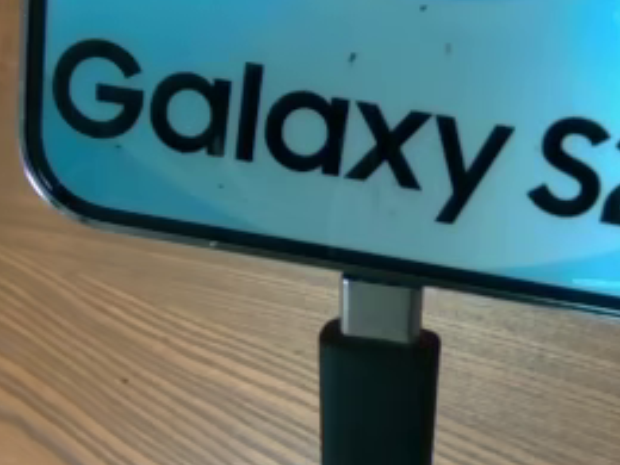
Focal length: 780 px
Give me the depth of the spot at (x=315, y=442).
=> approximately 36.9cm
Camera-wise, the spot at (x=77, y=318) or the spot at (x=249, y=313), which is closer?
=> the spot at (x=249, y=313)
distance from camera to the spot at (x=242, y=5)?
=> approximately 6.9cm
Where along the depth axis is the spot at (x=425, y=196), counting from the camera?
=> approximately 6.8cm
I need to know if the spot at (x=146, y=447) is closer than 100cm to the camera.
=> yes
